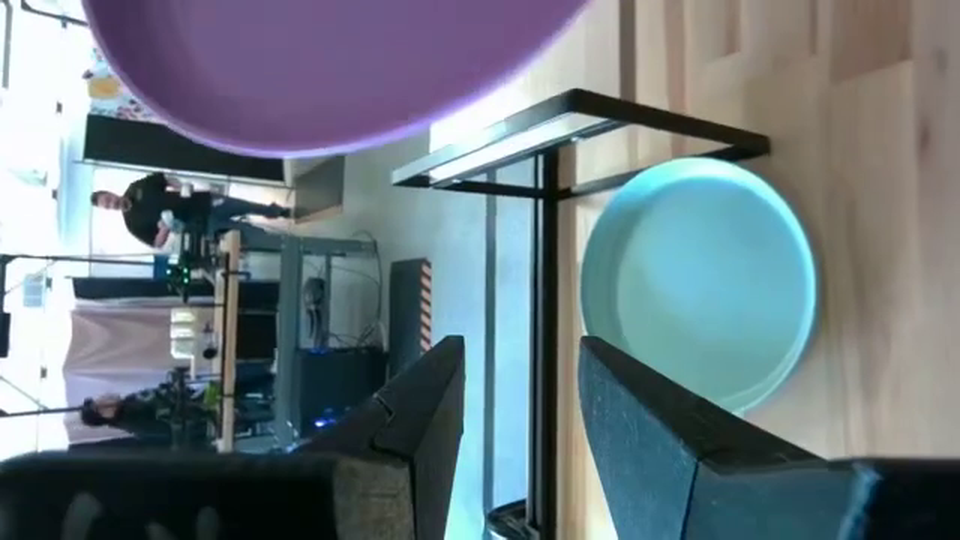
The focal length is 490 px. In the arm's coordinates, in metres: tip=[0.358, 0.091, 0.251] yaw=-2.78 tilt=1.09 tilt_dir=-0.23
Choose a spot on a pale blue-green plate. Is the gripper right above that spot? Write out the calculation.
Pale blue-green plate: at (698, 275)
Spot straight below the gripper: (934, 354)
Gap right in the image ≈ -0.125 m
Gap up in the image ≈ 0.059 m
Image right, in the arm's axes = (cos(yaw), sin(yaw)) = (cos(-2.78), sin(-2.78)) = (-0.935, -0.354)
Image up, in the arm's axes = (-sin(yaw), cos(yaw)) = (0.354, -0.935)
Move = gap right · image right + gap up · image up = -0.125 · (-0.935, -0.354) + 0.059 · (0.354, -0.935) = (0.138, -0.011) m
New position = tip + move = (0.358, 0.091) + (0.138, -0.011) = (0.496, 0.080) m
Length of the move = √(0.138² + (-0.011)²) = 0.138 m
Lined up (within 0.02 m)? 0.138 ≥ 0.02, so no
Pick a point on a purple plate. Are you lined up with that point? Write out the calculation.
Purple plate: at (281, 77)
Spot straight below the gripper: (934, 354)
Gap right in the image ≈ -0.061 m
Gap up in the image ≈ 0.086 m
Image right, in the arm's axes = (cos(yaw), sin(yaw)) = (cos(-2.78), sin(-2.78)) = (-0.935, -0.354)
Image up, in the arm's axes = (-sin(yaw), cos(yaw)) = (0.354, -0.935)
Move = gap right · image right + gap up · image up = -0.061 · (-0.935, -0.354) + 0.086 · (0.354, -0.935) = (0.087, -0.059) m
New position = tip + move = (0.358, 0.091) + (0.087, -0.059) = (0.445, 0.032) m
Length of the move = √(0.087² + (-0.059)²) = 0.105 m
Lined up (within 0.02 m)? 0.105 ≥ 0.02, so no
